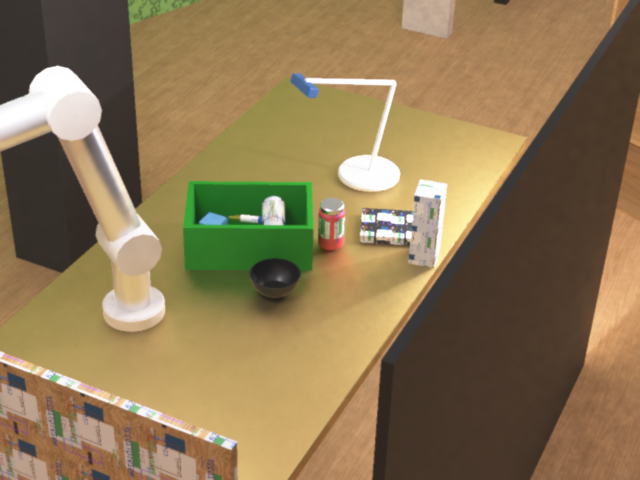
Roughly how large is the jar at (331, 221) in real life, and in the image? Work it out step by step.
Real size ≈ 12.7 cm
Endpoints: (330, 250), (332, 198)
Size in pixels = sqrt((332 - 330)^2 + (250 - 198)^2) = 52 px
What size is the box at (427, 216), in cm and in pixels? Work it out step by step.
Real size ≈ 20.8 cm
Endpoints: (422, 265), (431, 181)
Size in pixels = sqrt((431 - 422)^2 + (265 - 181)^2) = 84 px
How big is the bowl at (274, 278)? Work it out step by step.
Real size ≈ 11.3 cm
Endpoints: (250, 278), (299, 278)
Size in pixels = 299 - 250 = 49 px
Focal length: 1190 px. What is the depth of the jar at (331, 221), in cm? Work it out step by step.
Distance from the camera = focal length * real size / size in pixels = 1190 * 12.7 / 52 = 290.6 cm
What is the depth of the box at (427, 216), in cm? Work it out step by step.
Distance from the camera = focal length * real size / size in pixels = 1190 * 20.8 / 84 = 294.7 cm
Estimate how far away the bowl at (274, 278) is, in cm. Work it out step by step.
Distance from the camera = focal length * real size / size in pixels = 1190 * 11.3 / 49 = 274.4 cm
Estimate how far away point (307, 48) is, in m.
5.440
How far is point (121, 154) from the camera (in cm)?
404.0
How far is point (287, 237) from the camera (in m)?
2.741
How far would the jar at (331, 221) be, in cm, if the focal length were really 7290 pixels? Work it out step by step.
Distance from the camera = focal length * real size / size in pixels = 7290 * 12.7 / 52 = 1780.4 cm
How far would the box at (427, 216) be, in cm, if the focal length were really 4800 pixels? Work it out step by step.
Distance from the camera = focal length * real size / size in pixels = 4800 * 20.8 / 84 = 1188.6 cm
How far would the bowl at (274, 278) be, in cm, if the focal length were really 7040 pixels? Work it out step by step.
Distance from the camera = focal length * real size / size in pixels = 7040 * 11.3 / 49 = 1623.5 cm
